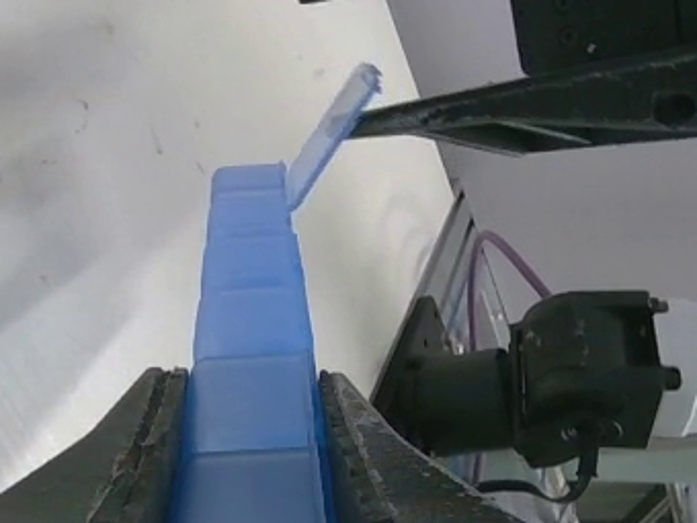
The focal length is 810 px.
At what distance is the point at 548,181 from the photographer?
0.759m

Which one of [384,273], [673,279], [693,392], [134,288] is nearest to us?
[134,288]

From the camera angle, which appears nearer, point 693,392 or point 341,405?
point 341,405

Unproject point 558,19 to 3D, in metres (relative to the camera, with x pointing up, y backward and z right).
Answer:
(0.069, -0.240, 0.059)

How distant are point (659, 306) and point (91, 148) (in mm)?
322

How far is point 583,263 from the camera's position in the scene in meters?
0.787

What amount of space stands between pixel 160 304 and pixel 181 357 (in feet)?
0.072

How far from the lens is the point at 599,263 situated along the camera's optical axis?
78.3cm

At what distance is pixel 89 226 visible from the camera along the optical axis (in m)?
0.270

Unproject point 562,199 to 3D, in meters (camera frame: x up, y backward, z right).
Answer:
(0.055, -0.763, 0.193)

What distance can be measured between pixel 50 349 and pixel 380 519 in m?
0.188

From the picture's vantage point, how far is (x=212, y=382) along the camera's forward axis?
13.3 centimetres

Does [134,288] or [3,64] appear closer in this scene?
[3,64]

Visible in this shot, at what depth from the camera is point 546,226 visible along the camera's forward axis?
2.553 ft

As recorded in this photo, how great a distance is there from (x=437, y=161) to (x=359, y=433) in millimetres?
605

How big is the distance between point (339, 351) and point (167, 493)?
33.8cm

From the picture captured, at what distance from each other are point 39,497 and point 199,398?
1.88 inches

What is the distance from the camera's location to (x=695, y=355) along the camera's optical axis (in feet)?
1.429

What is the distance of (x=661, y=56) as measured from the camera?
200mm

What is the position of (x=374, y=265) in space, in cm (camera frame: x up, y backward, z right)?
(-0.3, -50.9, 1.5)

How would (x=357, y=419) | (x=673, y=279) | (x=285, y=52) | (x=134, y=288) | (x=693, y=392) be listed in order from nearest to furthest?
(x=357, y=419), (x=134, y=288), (x=693, y=392), (x=285, y=52), (x=673, y=279)

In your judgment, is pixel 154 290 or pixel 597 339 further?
pixel 597 339

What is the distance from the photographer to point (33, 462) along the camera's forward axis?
22.4cm
